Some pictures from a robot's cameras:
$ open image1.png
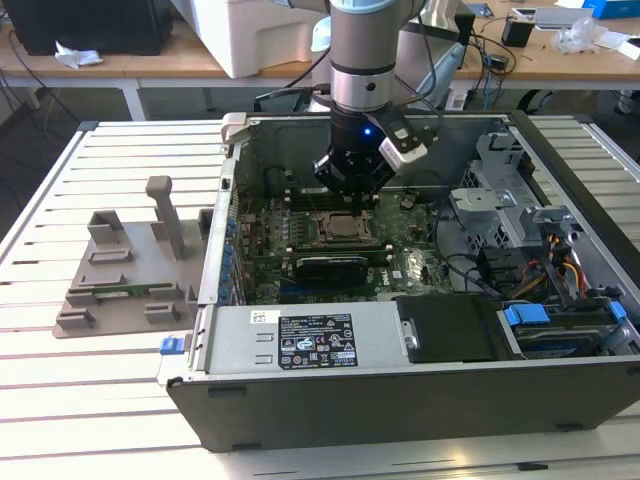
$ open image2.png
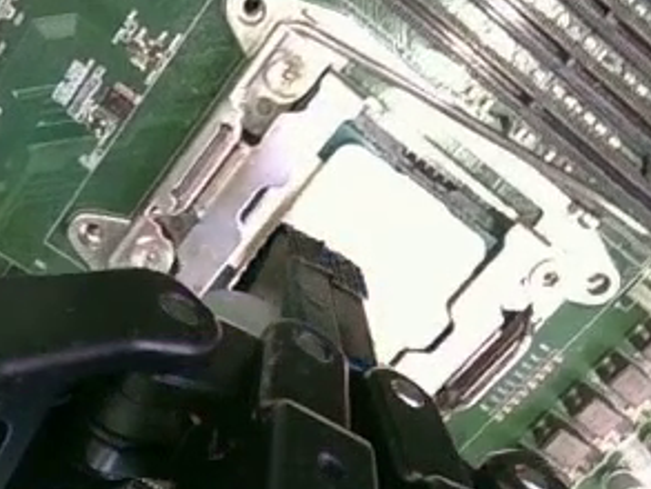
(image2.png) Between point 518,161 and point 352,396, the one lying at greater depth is point 518,161.
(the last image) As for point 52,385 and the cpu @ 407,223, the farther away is the cpu @ 407,223.
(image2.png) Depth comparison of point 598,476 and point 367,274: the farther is point 598,476.
